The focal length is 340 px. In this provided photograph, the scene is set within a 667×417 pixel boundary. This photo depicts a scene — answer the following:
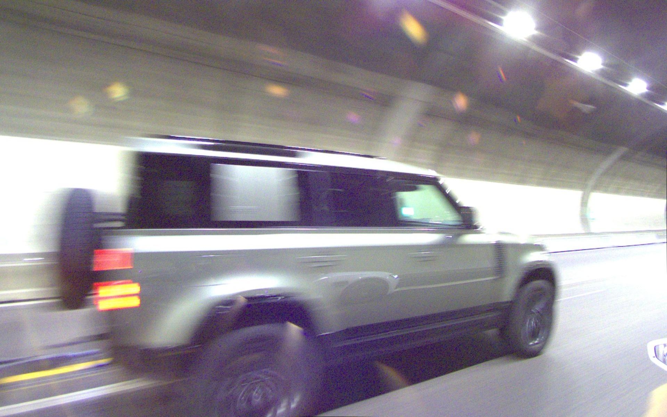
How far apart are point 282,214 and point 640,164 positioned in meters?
34.8

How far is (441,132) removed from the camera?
15.7 metres

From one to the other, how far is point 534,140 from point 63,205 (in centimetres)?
2162

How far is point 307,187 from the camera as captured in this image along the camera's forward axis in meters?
2.55

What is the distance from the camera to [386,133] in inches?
569

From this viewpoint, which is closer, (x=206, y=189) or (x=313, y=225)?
(x=206, y=189)

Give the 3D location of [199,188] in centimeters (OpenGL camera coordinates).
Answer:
(-86, 14, -215)

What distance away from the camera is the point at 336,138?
531 inches

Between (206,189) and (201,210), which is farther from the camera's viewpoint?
(206,189)

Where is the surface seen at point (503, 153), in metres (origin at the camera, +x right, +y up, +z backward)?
(9.11, 3.04, -18.64)

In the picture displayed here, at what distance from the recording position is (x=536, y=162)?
20849 mm

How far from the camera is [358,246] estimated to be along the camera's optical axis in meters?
2.52

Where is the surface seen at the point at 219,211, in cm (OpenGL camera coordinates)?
(-72, 0, -210)

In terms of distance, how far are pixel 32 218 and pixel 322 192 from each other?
165 centimetres

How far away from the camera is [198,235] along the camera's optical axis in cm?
201

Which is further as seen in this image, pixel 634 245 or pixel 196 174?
pixel 634 245

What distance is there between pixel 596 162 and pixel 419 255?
91.5ft

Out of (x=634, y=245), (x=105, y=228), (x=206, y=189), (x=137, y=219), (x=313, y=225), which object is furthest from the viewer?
(x=634, y=245)

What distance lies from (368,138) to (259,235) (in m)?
12.5

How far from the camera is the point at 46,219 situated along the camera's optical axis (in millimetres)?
1648

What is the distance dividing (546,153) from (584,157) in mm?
4718

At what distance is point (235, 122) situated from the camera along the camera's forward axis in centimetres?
1135

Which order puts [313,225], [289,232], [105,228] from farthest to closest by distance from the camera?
[313,225], [289,232], [105,228]
